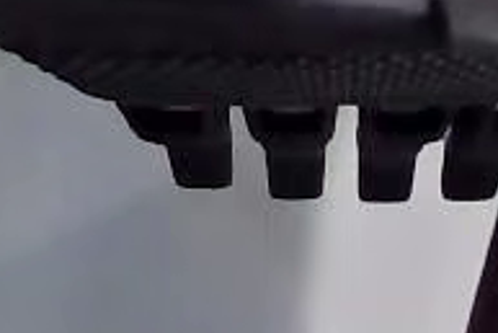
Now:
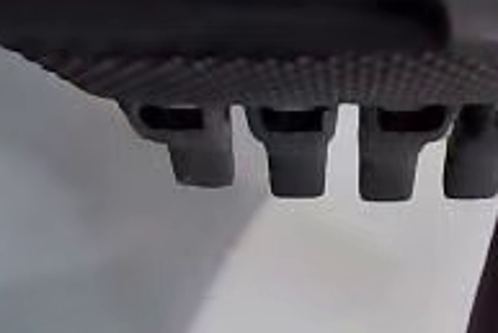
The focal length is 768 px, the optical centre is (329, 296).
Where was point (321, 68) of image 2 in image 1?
on the gripper
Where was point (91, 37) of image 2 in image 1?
on the gripper
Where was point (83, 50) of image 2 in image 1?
on the gripper
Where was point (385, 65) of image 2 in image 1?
on the gripper
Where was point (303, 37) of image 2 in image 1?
on the gripper
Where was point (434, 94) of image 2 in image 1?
on the gripper
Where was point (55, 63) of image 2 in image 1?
on the gripper
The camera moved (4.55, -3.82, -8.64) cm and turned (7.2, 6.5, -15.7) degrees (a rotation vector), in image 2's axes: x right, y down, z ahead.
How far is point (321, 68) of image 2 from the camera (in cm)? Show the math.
Same point in image 1: it moves with the camera, so can't triangulate
Estimated depth ≈ 6.7 cm
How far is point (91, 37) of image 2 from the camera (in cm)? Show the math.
Same point in image 1: it moves with the camera, so can't triangulate
Estimated depth ≈ 6.0 cm
